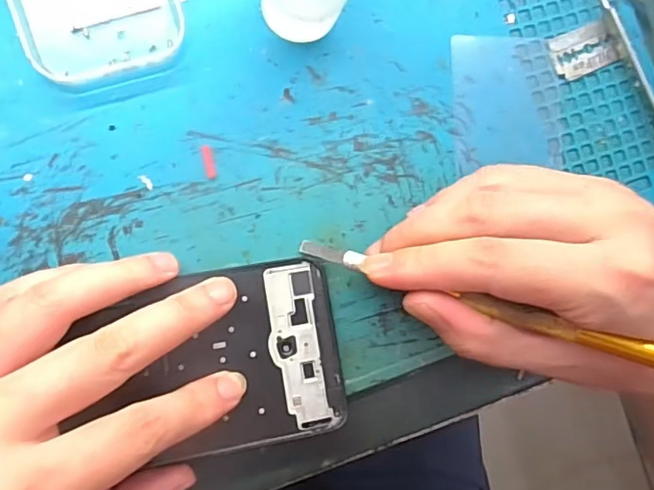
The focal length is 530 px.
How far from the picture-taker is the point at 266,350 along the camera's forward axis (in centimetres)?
22.0

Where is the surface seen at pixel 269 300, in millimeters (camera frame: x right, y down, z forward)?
(-25, 23, 222)

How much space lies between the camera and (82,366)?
0.168 m

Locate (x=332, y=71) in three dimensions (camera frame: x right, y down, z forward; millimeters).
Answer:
(2, -79, 236)

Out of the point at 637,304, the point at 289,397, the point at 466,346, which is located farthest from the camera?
the point at 289,397

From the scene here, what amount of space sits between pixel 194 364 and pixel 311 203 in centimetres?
8.5

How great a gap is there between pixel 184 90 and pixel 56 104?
53 millimetres

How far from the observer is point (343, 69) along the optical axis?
0.237 m

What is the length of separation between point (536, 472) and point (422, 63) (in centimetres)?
109.5

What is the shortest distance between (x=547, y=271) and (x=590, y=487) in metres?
1.115

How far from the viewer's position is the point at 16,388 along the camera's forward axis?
6.15 inches

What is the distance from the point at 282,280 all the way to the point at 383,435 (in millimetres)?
84

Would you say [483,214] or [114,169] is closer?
[483,214]

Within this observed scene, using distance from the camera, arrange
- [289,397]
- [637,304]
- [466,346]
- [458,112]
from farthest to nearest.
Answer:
[458,112] > [289,397] > [466,346] > [637,304]

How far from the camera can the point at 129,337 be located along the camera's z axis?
179 mm

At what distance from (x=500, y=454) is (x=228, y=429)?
107.0cm

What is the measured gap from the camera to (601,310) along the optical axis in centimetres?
17.9

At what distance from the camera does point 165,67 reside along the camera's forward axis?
219 mm

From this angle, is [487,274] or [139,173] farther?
[139,173]

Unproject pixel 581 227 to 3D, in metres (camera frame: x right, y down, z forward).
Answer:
(0.087, -0.006, 0.187)

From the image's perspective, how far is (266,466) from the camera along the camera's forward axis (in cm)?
22.7

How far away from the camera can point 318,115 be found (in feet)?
0.770

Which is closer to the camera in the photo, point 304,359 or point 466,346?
point 466,346
